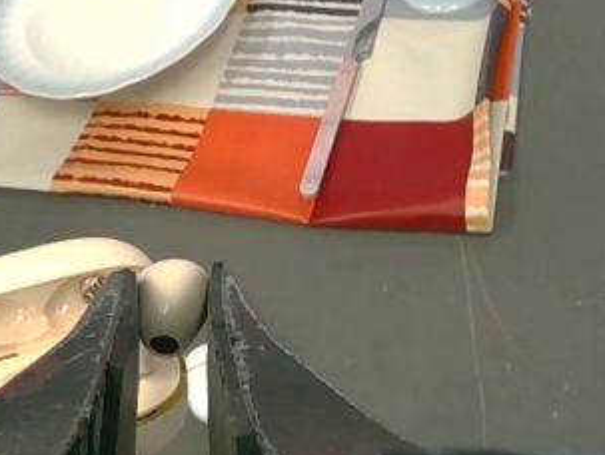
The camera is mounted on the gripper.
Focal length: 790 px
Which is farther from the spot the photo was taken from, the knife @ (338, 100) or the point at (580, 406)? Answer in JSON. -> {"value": "knife @ (338, 100)"}
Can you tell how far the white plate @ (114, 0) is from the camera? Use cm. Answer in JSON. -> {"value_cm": 61.6}
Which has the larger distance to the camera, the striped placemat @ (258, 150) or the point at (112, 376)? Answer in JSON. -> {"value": "striped placemat @ (258, 150)"}
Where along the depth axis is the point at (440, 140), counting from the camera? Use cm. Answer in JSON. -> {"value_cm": 49.4}
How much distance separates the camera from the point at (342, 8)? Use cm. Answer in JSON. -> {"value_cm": 58.5}
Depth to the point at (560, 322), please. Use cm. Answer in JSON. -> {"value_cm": 43.3}
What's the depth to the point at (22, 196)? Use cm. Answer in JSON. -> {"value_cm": 53.5}
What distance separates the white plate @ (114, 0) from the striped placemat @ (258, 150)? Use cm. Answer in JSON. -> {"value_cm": 20.4}
